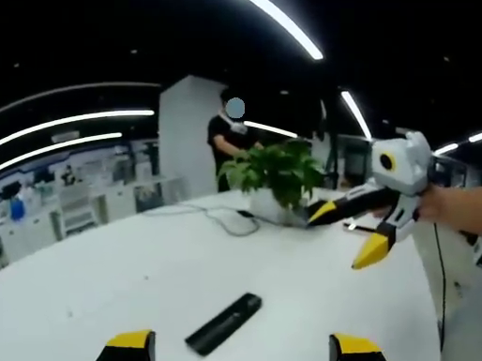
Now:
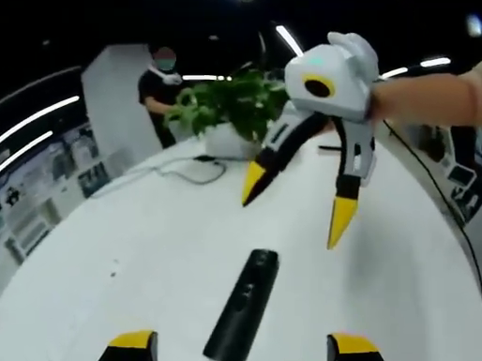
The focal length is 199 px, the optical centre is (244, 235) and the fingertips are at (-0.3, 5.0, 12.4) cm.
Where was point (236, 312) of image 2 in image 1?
[218, 325]
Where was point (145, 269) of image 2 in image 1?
[169, 284]
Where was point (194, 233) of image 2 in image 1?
[214, 270]
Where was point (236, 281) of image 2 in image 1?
[227, 308]
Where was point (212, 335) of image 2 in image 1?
[195, 333]
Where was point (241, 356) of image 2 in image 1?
[209, 350]
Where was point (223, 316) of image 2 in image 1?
[207, 326]
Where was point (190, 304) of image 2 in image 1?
[191, 313]
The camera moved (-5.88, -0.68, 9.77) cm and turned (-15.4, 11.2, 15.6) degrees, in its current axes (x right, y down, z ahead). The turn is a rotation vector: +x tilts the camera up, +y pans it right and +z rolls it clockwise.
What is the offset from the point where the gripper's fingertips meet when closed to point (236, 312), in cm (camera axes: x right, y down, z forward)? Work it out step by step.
In image 1: (218, 325)
Lens distortion: small
Without the rotation = (218, 325) rotated by (15.4, -11.2, -15.6) degrees = (198, 277)
Shift in x = 198 - 236 = -38 px
Pixels from centre = 198 - 244 = -46 px
Depth = (focal length * move right - pixels from centre * move ahead) / shift = (199 * (-5.88) - (-46) * 9.77) / (-38) = (-1170.12 - (-449.42)) / (-38) = -720.7 / (-38) = 19.0 cm
Right of the camera ~ -0.7 cm
Down from the camera ~ 7.8 cm
Offset = (right, down, depth) - fingertips = (-0.7, 7.8, 19.0) - (-0.3, 5.0, 12.4) = (-0.4, 2.8, 6.6) cm
Is that point where the fingertips would close? no
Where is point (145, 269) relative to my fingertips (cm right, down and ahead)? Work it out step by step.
In image 1: (169, 284)
Lens distortion: too large to triangulate
Depth ~ 28.1 cm
Right of the camera ~ -15.3 cm
Down from the camera ~ 5.3 cm
Offset = (right, down, depth) - fingertips = (-15.3, 5.3, 28.1) - (-0.3, 5.0, 12.4) = (-15.0, 0.3, 15.7) cm
Is that point where the fingertips would close? no
